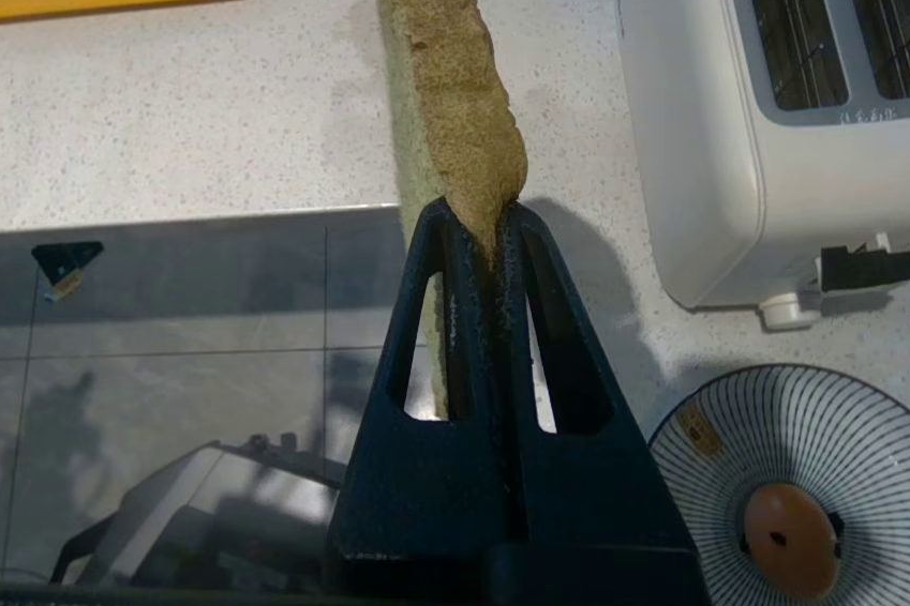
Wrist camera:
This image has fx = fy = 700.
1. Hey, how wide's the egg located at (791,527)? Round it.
4cm.
